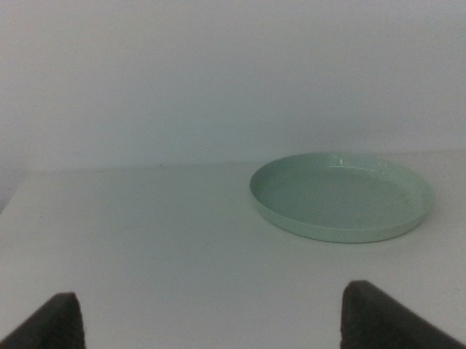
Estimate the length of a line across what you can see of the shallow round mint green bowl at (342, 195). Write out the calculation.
Real span ~ 18.7 cm
Opposite edges: (250, 193), (434, 203)
Span in pixels = sqrt((434 - 250)**2 + (203 - 193)**2) = 184 px
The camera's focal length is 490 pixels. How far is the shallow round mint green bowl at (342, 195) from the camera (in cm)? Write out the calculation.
Distance from the camera = focal length * real span / span in pixels = 490 * 18.7 / 184 = 49.8 cm
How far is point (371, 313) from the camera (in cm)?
10.1
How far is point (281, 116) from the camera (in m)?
0.635
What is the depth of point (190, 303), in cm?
40.1
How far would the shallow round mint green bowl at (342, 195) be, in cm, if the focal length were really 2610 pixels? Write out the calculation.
Distance from the camera = focal length * real span / span in pixels = 2610 * 18.7 / 184 = 265.3 cm
